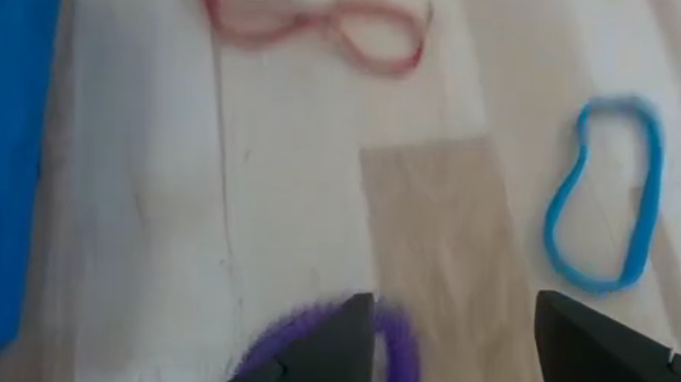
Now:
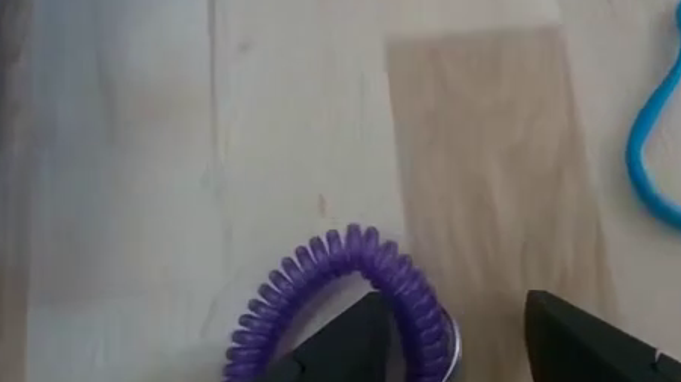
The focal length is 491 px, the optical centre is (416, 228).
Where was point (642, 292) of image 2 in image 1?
hidden
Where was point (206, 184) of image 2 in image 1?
[219, 266]
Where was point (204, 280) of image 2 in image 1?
[220, 342]
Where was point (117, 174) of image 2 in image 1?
[146, 259]
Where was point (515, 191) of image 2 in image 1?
[461, 264]
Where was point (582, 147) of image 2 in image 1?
[510, 228]
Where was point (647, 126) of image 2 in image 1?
[557, 212]
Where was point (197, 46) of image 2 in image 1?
[210, 155]
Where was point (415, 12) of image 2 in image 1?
[381, 127]
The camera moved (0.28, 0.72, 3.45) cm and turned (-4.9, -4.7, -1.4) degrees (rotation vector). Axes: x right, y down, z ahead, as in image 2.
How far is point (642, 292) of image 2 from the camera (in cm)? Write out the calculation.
In image 1: hidden, so can't triangulate
Depth by eye ≈ 11.1 cm
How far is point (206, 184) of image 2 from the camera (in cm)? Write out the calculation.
In image 1: (219, 266)
Lens distortion: small
Corrected for the turn = (219, 266) rotated by (4.9, 4.7, 1.4) degrees = (264, 219)
Parallax in x = 264 - 206 = 58 px
Pixels from centre = 264 - 416 = -152 px
Depth = (focal length * move right - pixels from centre * move ahead) / parallax = (491 * 0.28 - (-152) * 3.45) / 58 = (137.48 - (-524.4)) / 58 = 661.88 / 58 = 11.4 cm
